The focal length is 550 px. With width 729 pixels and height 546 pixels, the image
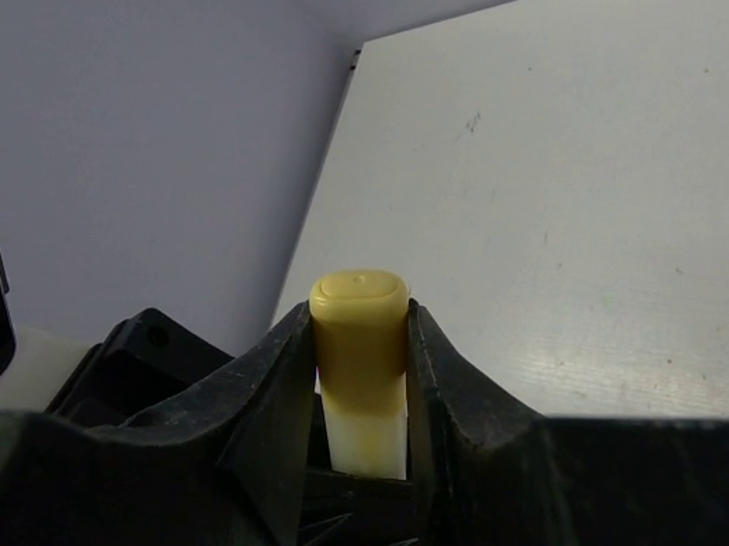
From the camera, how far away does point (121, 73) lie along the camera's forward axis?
64.5 centimetres

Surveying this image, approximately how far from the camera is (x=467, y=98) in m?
0.667

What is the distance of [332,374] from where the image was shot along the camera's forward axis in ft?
0.466

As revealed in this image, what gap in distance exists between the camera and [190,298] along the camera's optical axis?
0.728 meters

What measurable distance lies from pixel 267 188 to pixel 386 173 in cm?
18.9

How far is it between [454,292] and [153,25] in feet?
1.597

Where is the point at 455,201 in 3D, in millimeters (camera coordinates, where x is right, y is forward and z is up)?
(105, 629, 82)

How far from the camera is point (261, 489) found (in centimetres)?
8.1

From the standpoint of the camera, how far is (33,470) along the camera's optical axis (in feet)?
0.115

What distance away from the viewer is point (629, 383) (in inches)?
17.61

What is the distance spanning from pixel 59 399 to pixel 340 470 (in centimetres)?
9.2

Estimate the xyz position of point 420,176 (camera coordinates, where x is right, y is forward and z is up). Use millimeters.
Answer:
(70, 677, 120)

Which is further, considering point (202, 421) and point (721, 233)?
point (721, 233)

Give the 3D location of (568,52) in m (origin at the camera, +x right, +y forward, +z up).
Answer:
(0.224, 0.589, 0.242)

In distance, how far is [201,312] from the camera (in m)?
0.739

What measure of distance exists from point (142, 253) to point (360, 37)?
1.515 ft

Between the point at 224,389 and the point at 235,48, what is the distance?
2.467ft

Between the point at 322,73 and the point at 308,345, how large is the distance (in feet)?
2.655

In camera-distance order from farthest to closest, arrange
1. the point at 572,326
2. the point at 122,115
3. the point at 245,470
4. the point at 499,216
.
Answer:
1. the point at 122,115
2. the point at 499,216
3. the point at 572,326
4. the point at 245,470

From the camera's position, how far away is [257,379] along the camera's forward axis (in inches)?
3.75

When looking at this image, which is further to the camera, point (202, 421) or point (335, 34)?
point (335, 34)

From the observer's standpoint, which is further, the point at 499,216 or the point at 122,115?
the point at 122,115

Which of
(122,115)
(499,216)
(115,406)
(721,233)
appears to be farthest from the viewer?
(122,115)
